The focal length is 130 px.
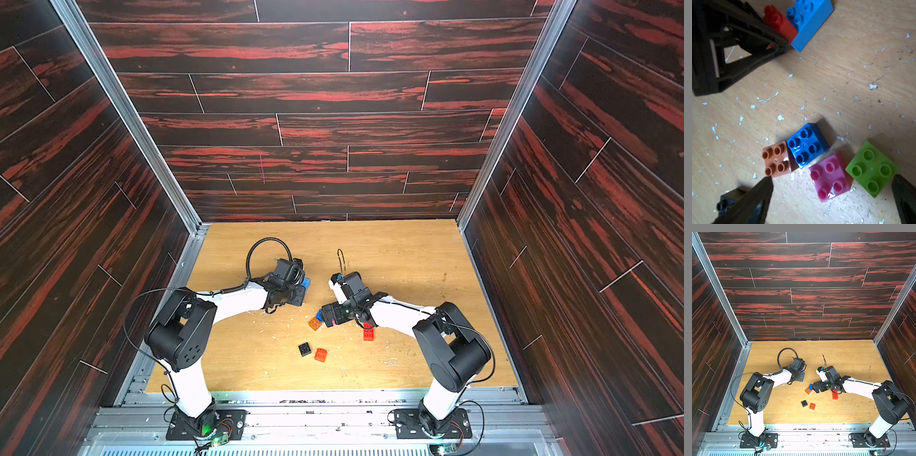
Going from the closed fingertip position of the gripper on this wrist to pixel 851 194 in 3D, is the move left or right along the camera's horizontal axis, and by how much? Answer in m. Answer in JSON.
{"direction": "right", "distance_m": 0.027}

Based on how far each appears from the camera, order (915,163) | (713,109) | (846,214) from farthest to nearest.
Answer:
(713,109), (846,214), (915,163)

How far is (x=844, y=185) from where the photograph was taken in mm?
106

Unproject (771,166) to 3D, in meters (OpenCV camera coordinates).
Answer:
(-0.032, 0.053, 0.142)

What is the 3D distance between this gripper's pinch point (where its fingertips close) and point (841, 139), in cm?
4.7

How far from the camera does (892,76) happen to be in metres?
0.110

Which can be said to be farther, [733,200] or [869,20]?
[733,200]

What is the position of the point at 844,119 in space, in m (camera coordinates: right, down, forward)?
(0.044, 0.007, 0.130)

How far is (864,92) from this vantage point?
12.2 centimetres

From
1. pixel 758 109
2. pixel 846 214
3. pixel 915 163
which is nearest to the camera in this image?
pixel 915 163

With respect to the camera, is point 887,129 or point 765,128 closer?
point 887,129

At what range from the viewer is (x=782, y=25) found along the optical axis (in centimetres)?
13.0

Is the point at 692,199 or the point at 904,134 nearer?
the point at 904,134

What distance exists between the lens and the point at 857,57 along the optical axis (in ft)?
0.422

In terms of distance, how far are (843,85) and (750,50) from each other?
0.324 feet

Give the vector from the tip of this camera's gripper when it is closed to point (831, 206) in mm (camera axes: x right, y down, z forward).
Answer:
(9, 42, 35)

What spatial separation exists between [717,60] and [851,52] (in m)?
0.120

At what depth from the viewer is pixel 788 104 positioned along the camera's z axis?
166 mm

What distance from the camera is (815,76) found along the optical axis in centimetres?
15.2

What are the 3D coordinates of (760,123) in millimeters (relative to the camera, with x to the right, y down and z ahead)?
(-56, 14, 185)

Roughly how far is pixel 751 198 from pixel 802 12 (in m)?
0.167

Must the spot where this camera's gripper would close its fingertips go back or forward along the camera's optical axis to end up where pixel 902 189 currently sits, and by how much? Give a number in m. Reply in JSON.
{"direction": "back", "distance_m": 0.020}

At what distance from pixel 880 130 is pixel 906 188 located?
5.1 cm

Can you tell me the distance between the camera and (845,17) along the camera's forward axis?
139 millimetres

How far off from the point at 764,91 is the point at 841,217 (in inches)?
6.60

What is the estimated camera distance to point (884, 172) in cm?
9.0

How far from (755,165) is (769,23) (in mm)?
161
